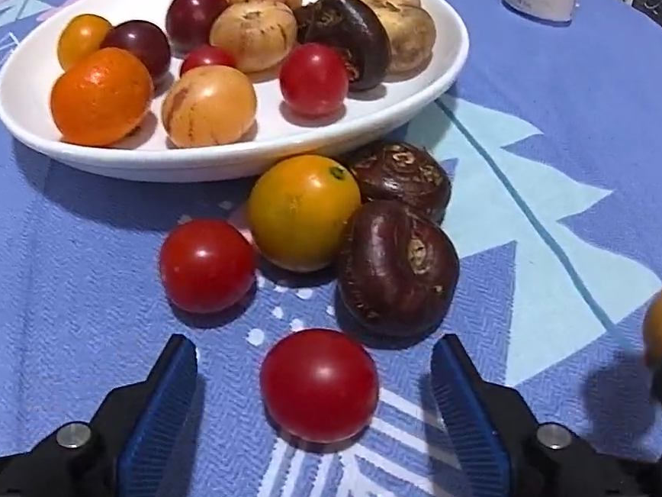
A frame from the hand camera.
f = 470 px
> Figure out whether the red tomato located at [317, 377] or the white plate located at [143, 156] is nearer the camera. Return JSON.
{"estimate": "red tomato"}
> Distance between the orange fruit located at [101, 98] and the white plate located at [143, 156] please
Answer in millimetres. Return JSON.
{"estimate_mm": 50}
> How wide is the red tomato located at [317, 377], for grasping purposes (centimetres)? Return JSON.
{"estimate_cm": 2.9}
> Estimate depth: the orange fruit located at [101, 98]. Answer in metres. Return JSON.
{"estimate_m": 0.171}
